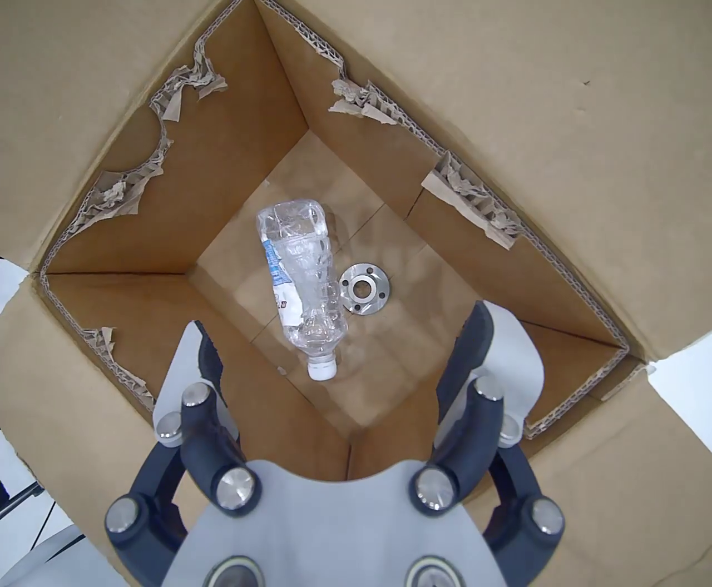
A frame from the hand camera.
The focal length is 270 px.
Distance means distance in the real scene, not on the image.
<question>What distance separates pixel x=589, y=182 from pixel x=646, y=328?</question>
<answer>Around 2.9 in</answer>
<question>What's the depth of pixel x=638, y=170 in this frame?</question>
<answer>Around 4.1 in</answer>
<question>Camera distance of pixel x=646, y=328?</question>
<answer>Around 4.7 in</answer>
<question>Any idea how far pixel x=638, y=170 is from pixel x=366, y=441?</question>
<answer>Around 12.2 in</answer>
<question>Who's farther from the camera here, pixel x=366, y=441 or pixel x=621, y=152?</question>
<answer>Pixel x=366, y=441</answer>
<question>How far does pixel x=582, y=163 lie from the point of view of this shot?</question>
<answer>Around 4.4 in</answer>
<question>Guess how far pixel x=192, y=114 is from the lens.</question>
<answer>Around 6.9 in</answer>
